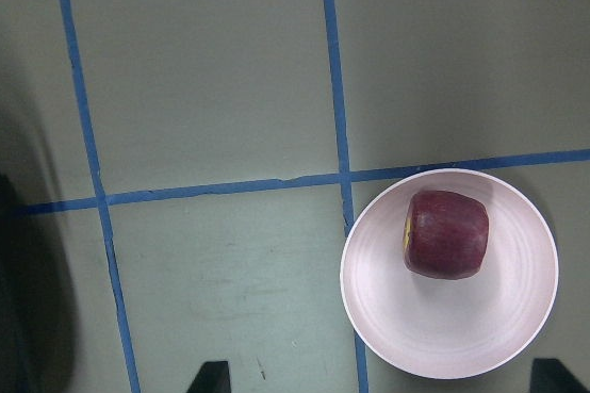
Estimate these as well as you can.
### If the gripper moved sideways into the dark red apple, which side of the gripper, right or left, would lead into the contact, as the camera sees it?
right

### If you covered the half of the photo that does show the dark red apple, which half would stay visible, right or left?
left

